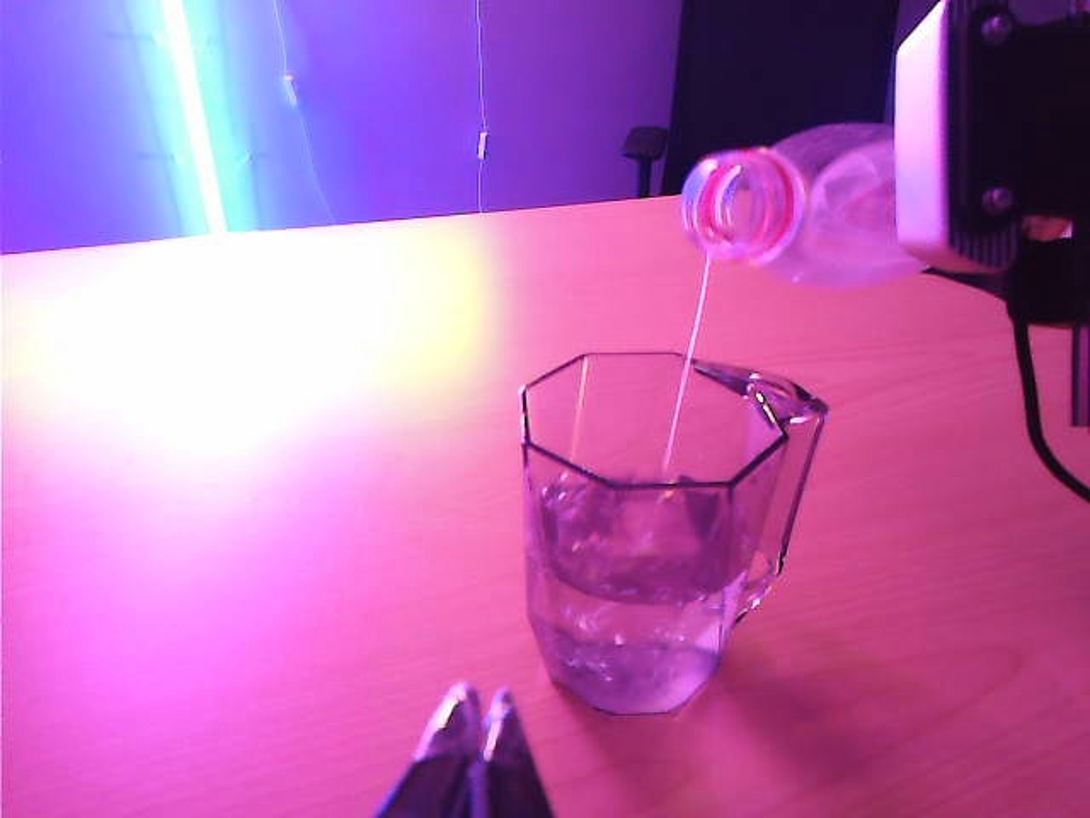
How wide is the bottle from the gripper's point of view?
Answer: around 2.3 inches
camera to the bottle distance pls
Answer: around 9.1 inches
